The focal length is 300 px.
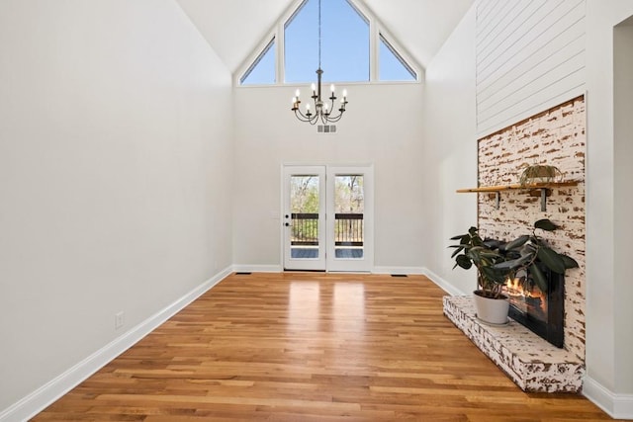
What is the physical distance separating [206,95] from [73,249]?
3.17 metres

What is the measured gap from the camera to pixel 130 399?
6.76 ft

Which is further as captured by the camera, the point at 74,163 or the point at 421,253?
the point at 421,253

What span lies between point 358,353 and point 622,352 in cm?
178

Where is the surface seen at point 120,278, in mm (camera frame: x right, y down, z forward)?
(-1774, 608, 2734)

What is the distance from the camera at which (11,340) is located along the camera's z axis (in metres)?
1.79

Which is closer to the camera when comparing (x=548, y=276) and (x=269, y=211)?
(x=548, y=276)

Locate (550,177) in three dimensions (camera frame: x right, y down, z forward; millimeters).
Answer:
(1770, -254, 2289)

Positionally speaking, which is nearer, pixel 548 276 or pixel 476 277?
pixel 548 276

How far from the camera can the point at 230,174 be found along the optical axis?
5.79 m

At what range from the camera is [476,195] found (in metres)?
3.71

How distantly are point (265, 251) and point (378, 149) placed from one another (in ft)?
9.69

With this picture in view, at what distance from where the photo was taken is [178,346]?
283 cm

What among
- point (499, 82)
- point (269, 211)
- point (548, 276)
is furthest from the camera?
point (269, 211)

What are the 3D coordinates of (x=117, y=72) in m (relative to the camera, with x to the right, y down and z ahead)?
(-1.77, -1.23, 2.69)

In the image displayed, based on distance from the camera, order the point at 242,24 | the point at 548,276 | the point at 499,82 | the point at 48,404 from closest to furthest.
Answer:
the point at 48,404 → the point at 548,276 → the point at 499,82 → the point at 242,24

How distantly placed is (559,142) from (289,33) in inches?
207

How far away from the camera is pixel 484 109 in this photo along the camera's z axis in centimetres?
353

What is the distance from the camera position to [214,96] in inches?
195

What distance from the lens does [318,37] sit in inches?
232

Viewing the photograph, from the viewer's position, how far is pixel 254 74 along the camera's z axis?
19.6 feet

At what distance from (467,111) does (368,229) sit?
271 centimetres

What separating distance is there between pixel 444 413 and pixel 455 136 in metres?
3.60
